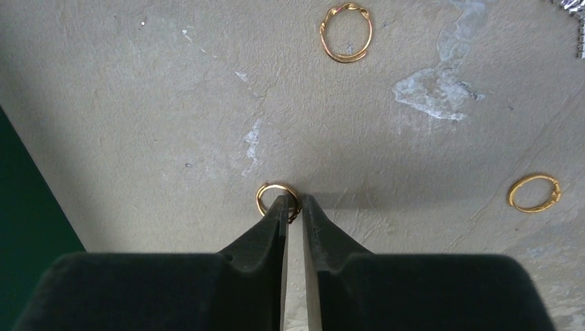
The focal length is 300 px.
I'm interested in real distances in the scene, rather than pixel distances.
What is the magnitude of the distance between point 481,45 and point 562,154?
0.209 ft

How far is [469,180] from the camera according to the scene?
0.14 metres

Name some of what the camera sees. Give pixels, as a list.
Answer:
- ring (277, 196)

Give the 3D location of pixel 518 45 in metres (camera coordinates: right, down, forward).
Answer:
(0.084, -0.048, 0.113)

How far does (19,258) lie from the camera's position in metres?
0.14

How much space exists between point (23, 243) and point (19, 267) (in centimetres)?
1.1

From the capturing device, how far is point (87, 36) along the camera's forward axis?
0.12m

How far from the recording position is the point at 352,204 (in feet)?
0.49

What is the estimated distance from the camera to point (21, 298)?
14.2cm

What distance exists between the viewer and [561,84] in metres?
0.12

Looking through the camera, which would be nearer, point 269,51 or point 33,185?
point 269,51

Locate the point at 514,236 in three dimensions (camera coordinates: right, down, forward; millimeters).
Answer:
(111, 34, 152)

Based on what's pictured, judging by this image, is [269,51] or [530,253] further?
[530,253]

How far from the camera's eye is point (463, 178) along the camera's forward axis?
0.14 metres

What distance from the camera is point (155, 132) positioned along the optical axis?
0.463 feet

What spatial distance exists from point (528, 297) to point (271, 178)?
0.402ft

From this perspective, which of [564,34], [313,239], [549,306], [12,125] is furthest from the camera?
[549,306]

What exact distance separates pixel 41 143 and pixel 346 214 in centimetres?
15.8
